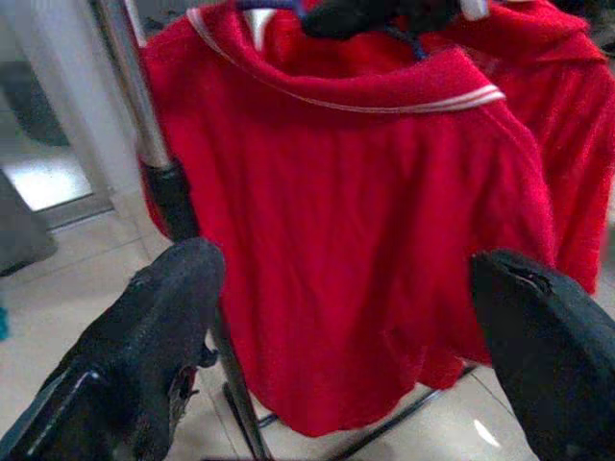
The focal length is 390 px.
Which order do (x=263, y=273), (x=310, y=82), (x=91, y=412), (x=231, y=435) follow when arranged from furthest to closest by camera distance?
1. (x=231, y=435)
2. (x=263, y=273)
3. (x=310, y=82)
4. (x=91, y=412)

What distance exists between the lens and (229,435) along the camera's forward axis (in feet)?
2.719

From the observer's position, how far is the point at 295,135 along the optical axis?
0.335 meters

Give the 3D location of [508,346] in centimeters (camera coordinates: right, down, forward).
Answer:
(4.1, 2.4, 8.1)

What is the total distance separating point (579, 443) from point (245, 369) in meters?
0.486

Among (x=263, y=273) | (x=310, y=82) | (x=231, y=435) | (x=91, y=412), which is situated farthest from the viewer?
(x=231, y=435)

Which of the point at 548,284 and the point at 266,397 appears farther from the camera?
the point at 266,397

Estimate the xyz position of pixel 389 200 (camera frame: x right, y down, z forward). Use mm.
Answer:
(67, -26, 341)

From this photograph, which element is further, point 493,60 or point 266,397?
point 266,397

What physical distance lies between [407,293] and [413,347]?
80 millimetres

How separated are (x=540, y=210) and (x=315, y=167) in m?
0.180

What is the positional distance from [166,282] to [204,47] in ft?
0.997

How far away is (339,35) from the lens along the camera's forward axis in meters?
0.274

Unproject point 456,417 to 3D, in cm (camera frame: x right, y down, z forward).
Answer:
(31.2, 40.3, 83.9)

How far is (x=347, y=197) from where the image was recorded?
35.3cm

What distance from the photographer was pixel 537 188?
28.8 cm

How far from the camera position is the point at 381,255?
0.374 meters

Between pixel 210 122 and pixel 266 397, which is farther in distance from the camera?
pixel 266 397

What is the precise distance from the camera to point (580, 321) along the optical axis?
0.216 ft

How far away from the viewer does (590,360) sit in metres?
0.061

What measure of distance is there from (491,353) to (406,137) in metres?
0.245

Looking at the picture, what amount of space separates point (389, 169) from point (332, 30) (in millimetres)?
116

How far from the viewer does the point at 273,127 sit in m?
0.338
